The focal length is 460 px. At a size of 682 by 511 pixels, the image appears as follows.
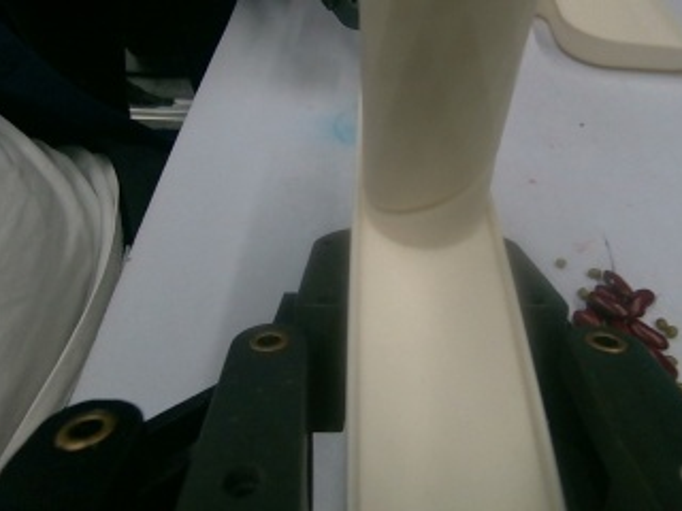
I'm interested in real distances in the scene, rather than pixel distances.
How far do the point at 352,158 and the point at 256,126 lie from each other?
0.057m

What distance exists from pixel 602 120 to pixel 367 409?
257mm

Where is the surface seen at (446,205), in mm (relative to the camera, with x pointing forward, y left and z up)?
(88, -20, 10)

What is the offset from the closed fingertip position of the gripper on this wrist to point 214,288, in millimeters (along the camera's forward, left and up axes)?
(75, 67, -7)

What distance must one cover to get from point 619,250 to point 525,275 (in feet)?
0.460

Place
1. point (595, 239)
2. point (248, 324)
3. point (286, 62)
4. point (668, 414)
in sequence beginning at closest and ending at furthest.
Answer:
point (668, 414)
point (248, 324)
point (595, 239)
point (286, 62)

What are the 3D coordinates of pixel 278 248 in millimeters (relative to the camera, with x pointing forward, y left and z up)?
(199, 26, 3)

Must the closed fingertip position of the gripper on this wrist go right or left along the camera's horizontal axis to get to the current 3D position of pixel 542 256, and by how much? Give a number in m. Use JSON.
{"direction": "right", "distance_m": 0.070}

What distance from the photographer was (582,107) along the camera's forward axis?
0.862ft

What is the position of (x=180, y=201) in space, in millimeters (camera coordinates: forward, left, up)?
(217, 73, 25)

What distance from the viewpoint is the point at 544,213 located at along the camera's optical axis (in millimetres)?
210

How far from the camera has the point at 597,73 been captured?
285mm

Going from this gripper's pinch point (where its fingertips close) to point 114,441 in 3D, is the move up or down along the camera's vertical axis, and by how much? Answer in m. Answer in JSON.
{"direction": "down", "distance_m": 0.016}

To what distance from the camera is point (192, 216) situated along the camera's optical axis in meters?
0.211

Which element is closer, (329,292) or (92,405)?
(92,405)

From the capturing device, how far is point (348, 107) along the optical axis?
0.860ft

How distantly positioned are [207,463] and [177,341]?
129 mm

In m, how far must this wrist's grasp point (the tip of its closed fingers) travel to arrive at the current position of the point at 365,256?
0.026

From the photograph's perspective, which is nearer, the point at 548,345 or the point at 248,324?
the point at 548,345

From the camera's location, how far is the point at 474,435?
0.065 metres

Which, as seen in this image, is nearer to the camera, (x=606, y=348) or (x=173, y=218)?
(x=606, y=348)

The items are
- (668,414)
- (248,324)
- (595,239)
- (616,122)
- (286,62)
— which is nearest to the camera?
(668,414)

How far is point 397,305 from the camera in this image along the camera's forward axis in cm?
8.1

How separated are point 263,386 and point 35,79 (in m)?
0.257

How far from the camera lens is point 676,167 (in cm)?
23.0

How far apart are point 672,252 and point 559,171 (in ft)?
0.211

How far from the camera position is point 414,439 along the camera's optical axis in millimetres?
66
